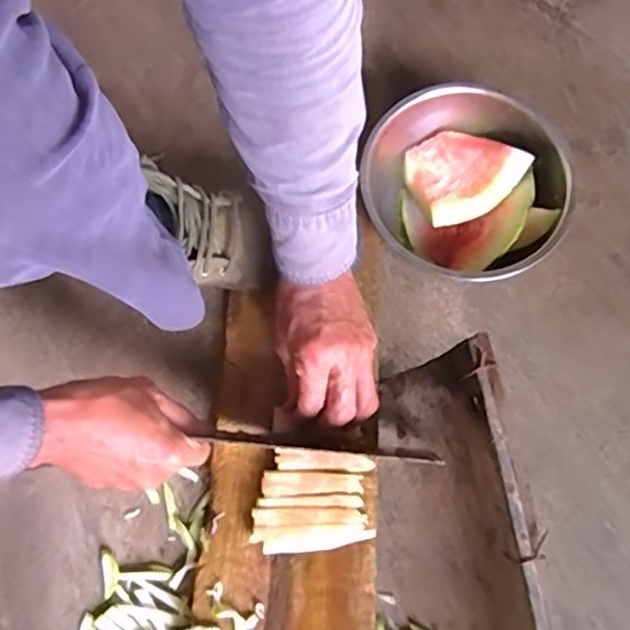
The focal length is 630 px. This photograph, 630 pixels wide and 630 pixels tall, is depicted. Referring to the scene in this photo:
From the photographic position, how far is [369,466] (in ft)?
1.728

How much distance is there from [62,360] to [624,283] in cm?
55.4

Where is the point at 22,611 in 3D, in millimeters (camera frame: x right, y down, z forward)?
(-236, 240, 508)

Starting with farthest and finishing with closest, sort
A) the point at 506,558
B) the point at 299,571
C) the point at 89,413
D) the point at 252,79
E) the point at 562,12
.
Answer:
1. the point at 562,12
2. the point at 299,571
3. the point at 506,558
4. the point at 89,413
5. the point at 252,79

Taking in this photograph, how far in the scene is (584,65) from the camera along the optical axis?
67.5 cm

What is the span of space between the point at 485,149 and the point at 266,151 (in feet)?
0.885

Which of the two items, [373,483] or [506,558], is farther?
[373,483]

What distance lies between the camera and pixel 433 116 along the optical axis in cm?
60.4

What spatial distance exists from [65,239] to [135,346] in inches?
16.02

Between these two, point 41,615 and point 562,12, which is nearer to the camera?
point 41,615

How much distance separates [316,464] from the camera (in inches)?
20.96

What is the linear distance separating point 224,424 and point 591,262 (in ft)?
1.281

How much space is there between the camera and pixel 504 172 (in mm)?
578

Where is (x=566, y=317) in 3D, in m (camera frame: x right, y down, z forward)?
(0.241, 0.003, 0.602)

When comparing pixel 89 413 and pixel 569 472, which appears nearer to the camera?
pixel 89 413

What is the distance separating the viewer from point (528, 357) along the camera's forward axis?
0.596m

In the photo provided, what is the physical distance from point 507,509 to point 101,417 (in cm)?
30.0

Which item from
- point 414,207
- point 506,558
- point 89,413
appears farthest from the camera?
point 414,207

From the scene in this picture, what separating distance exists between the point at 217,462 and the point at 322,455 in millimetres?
96

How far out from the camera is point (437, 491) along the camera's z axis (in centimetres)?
54.1

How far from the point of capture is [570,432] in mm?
580

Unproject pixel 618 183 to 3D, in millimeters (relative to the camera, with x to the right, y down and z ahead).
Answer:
(309, -134, 639)

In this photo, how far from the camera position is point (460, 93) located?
23.14 inches
